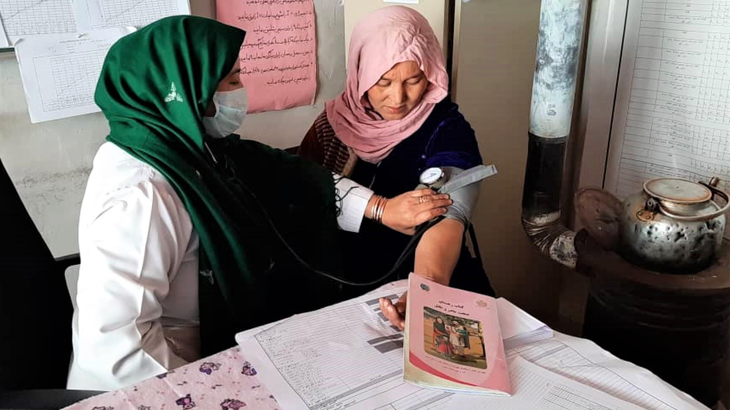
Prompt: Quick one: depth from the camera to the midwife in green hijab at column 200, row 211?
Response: 146.2 cm

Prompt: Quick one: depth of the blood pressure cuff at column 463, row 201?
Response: 176.8 cm

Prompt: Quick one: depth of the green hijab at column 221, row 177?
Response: 154.0 cm

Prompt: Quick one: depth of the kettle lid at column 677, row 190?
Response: 184.8 cm

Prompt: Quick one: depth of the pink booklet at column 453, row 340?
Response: 120.2 cm

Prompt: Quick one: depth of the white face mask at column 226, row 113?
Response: 160.1 cm

